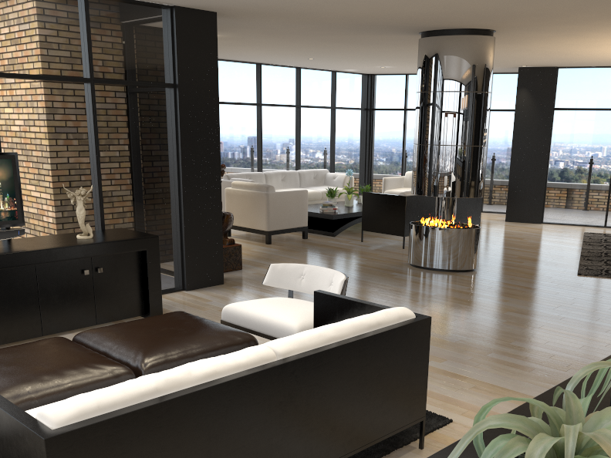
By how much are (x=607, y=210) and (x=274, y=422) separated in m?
10.9

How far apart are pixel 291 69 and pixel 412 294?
24.1ft

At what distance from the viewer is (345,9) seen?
672 centimetres

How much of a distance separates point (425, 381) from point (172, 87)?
439 centimetres

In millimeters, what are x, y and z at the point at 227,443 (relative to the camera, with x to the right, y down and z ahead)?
(-305, 828, 2565)

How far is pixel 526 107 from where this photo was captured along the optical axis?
12421 millimetres

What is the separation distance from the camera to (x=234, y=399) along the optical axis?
257cm

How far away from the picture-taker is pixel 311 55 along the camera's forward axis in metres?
11.1

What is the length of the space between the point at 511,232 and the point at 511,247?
1.52 metres

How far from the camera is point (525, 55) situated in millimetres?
10399

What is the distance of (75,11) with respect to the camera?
615cm

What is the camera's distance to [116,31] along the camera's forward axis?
253 inches

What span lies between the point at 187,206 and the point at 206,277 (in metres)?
0.80

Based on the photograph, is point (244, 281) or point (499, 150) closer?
point (244, 281)

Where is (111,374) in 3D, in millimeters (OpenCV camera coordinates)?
(-1001, 748, 3479)

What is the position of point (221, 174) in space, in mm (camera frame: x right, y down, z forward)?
(-878, -555, 7274)

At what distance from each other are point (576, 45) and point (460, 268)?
339 centimetres

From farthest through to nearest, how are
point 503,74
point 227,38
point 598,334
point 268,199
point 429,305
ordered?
1. point 503,74
2. point 268,199
3. point 227,38
4. point 429,305
5. point 598,334

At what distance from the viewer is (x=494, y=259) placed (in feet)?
29.7

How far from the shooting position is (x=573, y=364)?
4931 millimetres

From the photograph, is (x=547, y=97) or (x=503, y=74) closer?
(x=547, y=97)

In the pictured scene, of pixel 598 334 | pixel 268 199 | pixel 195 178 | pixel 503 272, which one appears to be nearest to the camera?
pixel 598 334

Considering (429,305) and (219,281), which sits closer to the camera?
(429,305)
